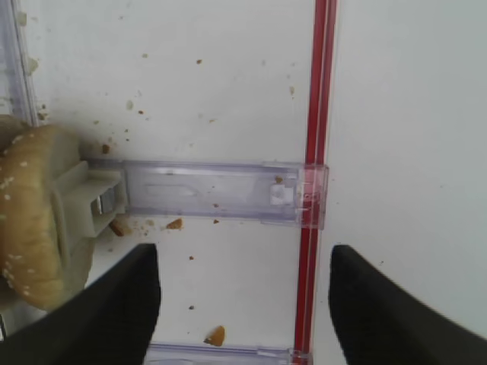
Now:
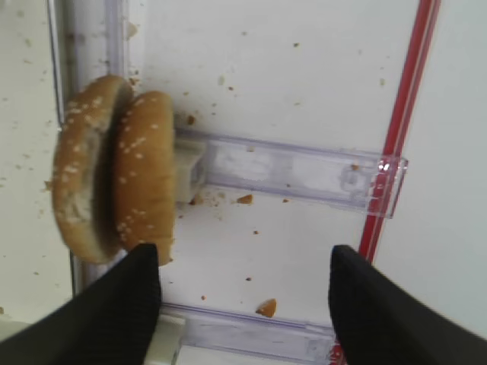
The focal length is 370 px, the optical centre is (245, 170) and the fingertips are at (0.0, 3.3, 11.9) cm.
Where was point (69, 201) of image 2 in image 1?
out of view
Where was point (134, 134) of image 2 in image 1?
[4, 174]
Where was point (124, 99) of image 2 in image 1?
[6, 138]
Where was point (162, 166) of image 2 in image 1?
[33, 205]
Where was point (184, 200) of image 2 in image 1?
[89, 235]
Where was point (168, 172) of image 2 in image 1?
[41, 211]
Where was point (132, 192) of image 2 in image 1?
[5, 236]
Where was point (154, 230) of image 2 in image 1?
[36, 274]
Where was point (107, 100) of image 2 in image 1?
out of view
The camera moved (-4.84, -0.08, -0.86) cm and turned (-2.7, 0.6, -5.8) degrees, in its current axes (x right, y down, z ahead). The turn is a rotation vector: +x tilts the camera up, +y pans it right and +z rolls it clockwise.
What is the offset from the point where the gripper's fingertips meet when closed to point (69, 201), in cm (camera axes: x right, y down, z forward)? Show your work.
In image 1: out of view, so can't triangulate
Depth ≈ 14.1 cm
Right of the camera = (x - centre x) × depth / focal length = (69 - 245) × 14.1 / 370 = -6.7 cm
Down from the camera = (y - centre y) × depth / focal length = (201 - 170) × 14.1 / 370 = 1.2 cm
From the fingertips = (right, down, depth) - fingertips = (-6.7, 1.2, 14.1) - (0.0, 3.3, 11.9) = (-6.7, -2.1, 2.2) cm
Between the fingers? no
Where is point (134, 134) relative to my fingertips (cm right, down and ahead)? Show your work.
In image 1: (4, 174)
Lens distortion: small
Corrected for the turn = (4, 174) rotated by (2.7, -0.6, 5.8) degrees = (0, 132)
Disparity in x = 0 - 134 = -134 px
Pixels from centre = 0 - 245 = -245 px
Depth = (focal length × move right - pixels from centre × move ahead) / disparity = (370 × (-4.84) - (-245) × (-0.86)) / (-134) = (-1790.8 - 210.7) / (-134) = -2001.5 / (-134) = 14.9 cm
Right of the camera = (x - centre x) × depth / focal length = (134 - 245) × 14.9 / 370 = -4.5 cm
Down from the camera = (y - centre y) × depth / focal length = (134 - 170) × 14.9 / 370 = -1.4 cm
From the fingertips = (right, down, depth) - fingertips = (-4.5, -1.4, 14.9) - (0.0, 3.3, 11.9) = (-4.5, -4.7, 3.0) cm
Between the fingers? no
